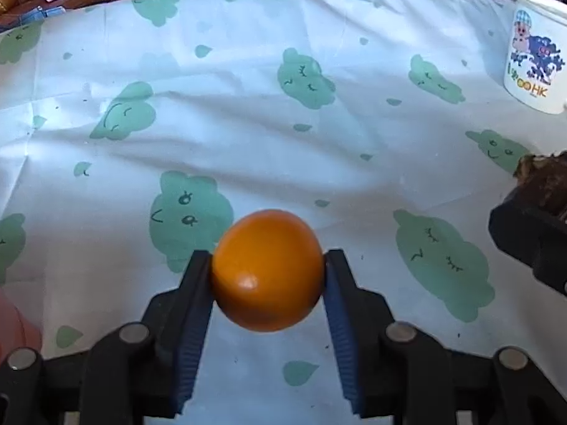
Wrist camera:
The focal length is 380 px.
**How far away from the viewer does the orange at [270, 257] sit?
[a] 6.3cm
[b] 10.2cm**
b

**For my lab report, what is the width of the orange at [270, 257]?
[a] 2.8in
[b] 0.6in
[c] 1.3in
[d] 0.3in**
c

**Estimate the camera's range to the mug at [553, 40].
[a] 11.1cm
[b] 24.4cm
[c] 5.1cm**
b

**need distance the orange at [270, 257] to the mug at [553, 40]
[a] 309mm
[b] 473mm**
a

